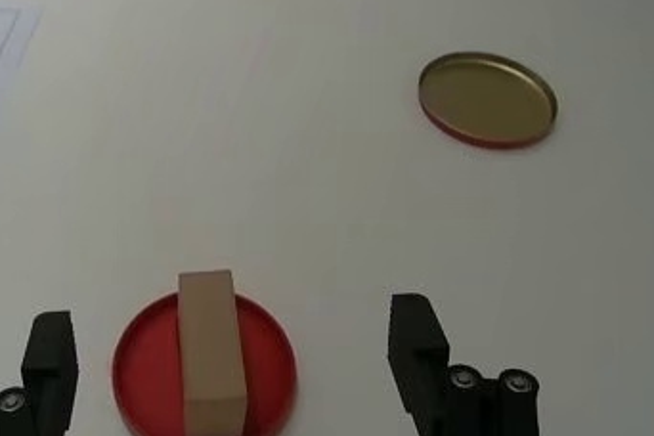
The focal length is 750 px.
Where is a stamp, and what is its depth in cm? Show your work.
Location: (213, 352)
Edges: (182, 357), (241, 354)
Size in pixels = sqrt((241 - 182)^2 + (357 - 354)^2) = 59 px
Real size ≈ 2.0 cm
Depth = focal length * real size / size in pixels = 750 * 2.0 / 59 = 25.4 cm
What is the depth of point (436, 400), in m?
0.149
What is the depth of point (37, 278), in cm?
31.2
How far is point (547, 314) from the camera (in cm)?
31.1
